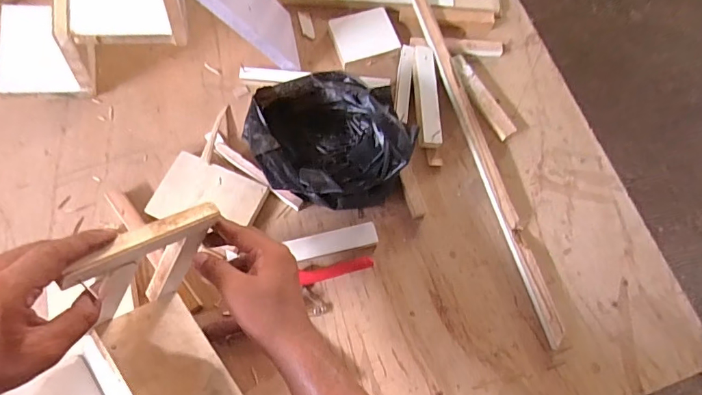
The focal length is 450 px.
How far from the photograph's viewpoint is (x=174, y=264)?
17.97 inches

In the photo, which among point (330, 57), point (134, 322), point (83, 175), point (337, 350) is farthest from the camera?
point (330, 57)

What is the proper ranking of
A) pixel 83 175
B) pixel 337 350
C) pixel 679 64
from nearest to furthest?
pixel 337 350 → pixel 83 175 → pixel 679 64

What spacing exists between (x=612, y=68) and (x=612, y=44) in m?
0.076

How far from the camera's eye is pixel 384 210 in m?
0.587

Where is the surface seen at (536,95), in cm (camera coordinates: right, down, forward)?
(26.6, -14.6, 64.6)

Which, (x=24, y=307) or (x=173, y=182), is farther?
(x=173, y=182)

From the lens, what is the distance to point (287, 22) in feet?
2.177

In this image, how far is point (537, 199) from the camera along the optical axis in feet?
1.971

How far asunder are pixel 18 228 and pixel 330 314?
40.1 centimetres

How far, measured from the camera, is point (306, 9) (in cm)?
66.7

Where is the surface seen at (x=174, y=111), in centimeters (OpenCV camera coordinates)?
(-24.2, -11.8, 61.8)

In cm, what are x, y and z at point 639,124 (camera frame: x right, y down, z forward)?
(90.8, -23.2, 142.1)

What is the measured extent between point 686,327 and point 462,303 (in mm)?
269

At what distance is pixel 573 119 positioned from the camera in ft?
2.092

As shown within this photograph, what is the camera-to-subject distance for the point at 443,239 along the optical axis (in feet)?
1.900

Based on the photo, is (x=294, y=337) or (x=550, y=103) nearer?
(x=294, y=337)

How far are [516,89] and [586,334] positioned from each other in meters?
0.342

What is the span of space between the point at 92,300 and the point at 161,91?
376mm

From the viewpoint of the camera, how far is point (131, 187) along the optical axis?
22.77 inches

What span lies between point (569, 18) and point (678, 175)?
0.604 meters

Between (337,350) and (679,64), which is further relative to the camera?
(679,64)

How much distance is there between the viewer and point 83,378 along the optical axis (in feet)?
1.532
